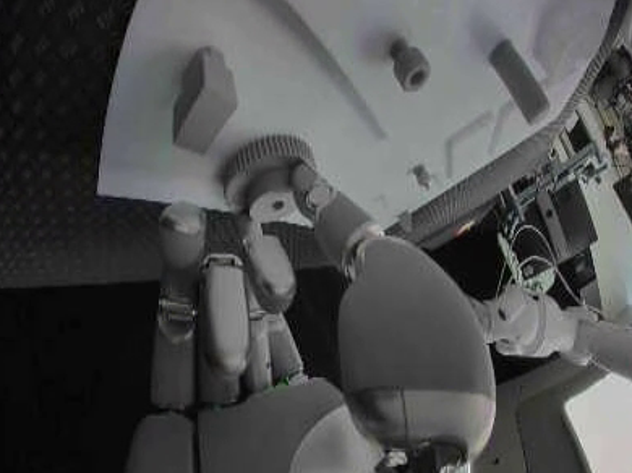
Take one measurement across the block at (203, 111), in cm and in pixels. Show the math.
Real size ≈ 3.1 cm
Endpoints: (193, 152), (220, 51)
Apparent size = √((220 - 193)² + (152 - 51)²) = 105 px
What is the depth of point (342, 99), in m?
0.10
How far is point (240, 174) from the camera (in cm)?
10.9
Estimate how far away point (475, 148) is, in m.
0.20
